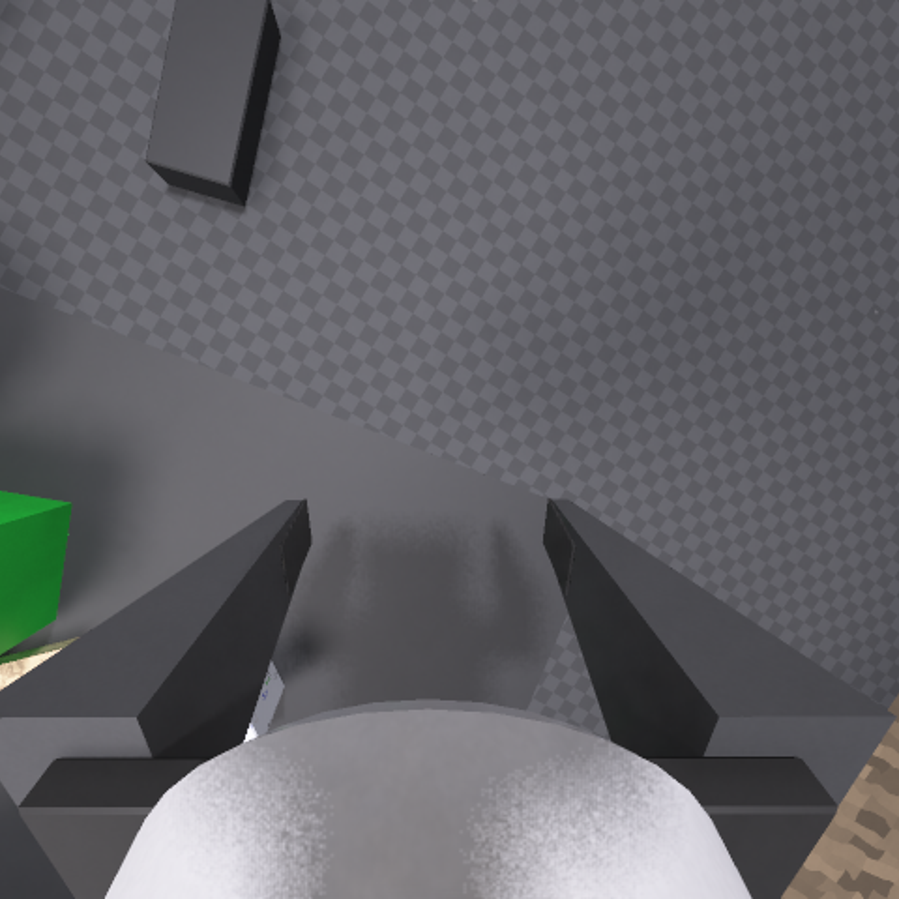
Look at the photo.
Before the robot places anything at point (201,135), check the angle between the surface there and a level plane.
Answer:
About 0°
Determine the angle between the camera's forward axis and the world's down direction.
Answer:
About 10°
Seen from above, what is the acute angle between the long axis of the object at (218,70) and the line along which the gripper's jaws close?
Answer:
About 76°
